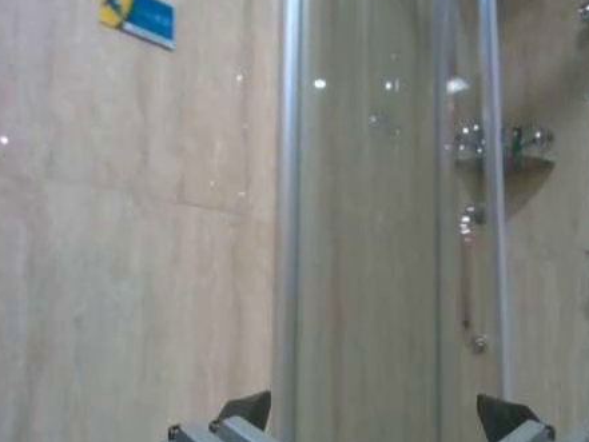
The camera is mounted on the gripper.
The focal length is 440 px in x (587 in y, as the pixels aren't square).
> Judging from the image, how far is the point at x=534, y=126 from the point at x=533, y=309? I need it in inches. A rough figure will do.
Estimated: 17 in.
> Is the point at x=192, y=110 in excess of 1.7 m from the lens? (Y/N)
N
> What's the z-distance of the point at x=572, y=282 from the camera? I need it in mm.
Depth: 1166 mm.
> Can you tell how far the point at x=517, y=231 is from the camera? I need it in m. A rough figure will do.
Roughly 1.32 m.
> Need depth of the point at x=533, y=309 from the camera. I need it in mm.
Estimated at 1246 mm.
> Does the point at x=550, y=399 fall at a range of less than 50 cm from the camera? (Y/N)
N
